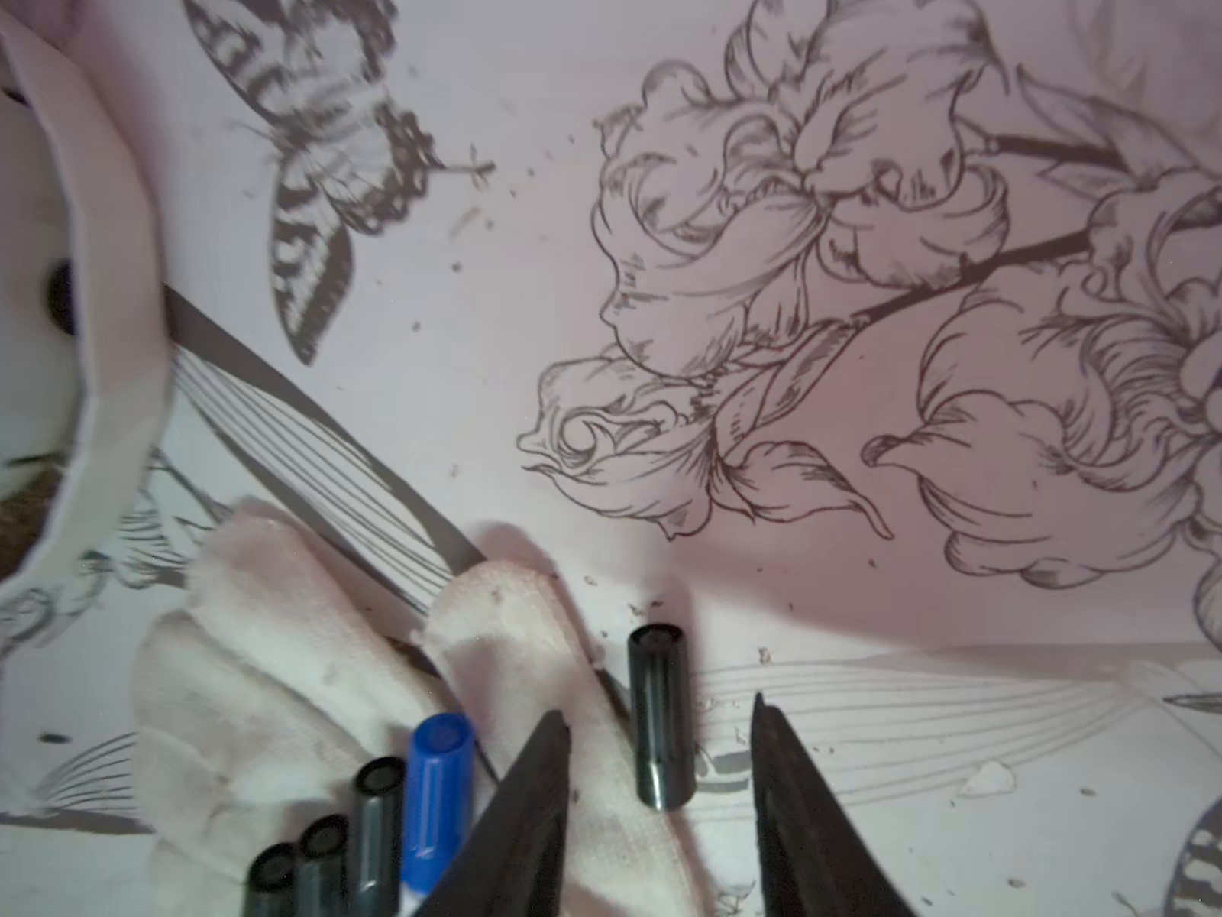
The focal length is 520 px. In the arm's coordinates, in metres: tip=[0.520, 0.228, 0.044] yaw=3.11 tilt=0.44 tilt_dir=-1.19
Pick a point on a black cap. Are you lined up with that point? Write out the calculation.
Black cap: pixel (658, 641)
Going straight down, the gripper lands at: (675, 696)
Error right in the picture ≈ -0.003 m
Error up in the picture ≈ 0.010 m
Picture right, in the arm's axes = (cos(yaw), sin(yaw)) = (cos(3.11), sin(3.11)) = (-1.000, 0.032)
Picture up, in the arm's axes = (-sin(yaw), cos(yaw)) = (-0.032, -1.000)
Move = error right · picture right + error up · picture up = -0.003 · (-1.000, 0.032) + 0.010 · (-0.032, -1.000) = (0.003, -0.010) m
Target = tip + move = (0.520, 0.228) + (0.003, -0.010) = (0.523, 0.218) m
Distance to move = √(0.003² + (-0.010)²) = 0.010 m
Lined up (within 0.02 m)? 0.010 < 0.02, so yes
